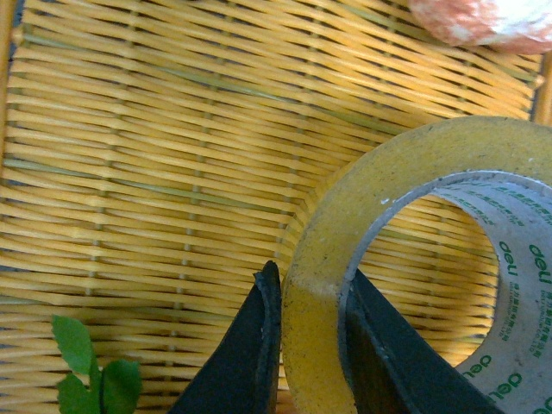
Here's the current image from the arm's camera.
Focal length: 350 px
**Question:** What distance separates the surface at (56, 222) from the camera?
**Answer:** 12 cm

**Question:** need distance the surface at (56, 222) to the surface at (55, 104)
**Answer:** 4 cm

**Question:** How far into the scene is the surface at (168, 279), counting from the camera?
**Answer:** 13 cm

